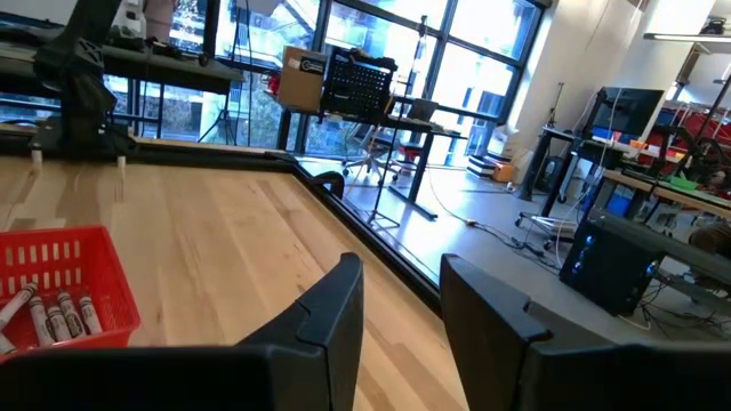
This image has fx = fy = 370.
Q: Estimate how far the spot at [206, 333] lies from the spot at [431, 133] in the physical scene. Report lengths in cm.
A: about 293.6 cm
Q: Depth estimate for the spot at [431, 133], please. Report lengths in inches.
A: about 121.9 in
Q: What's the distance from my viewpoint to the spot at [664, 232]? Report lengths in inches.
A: about 108.3 in
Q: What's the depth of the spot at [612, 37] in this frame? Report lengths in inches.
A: about 207.8 in
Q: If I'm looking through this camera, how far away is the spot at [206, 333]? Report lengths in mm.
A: about 322 mm
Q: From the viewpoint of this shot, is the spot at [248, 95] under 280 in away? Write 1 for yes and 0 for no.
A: 1
